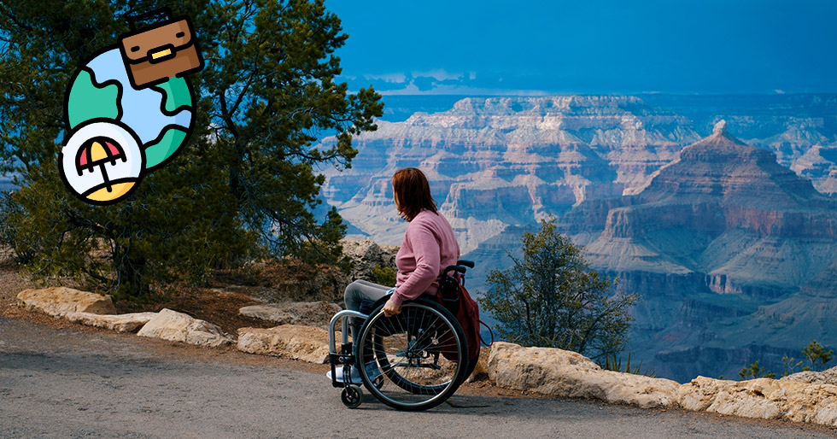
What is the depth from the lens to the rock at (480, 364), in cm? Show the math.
Edge pixels: (486, 346), (469, 382)
Physical size across the view ~ 36.2 cm
Size in the image = sqrt((486 - 469)**2 + (382 - 346)**2) = 40 px
Focal length ~ 730 px
Distance from the camera = focal length * physical size / size in the image = 730 * 36.2 / 40 = 660.7 cm
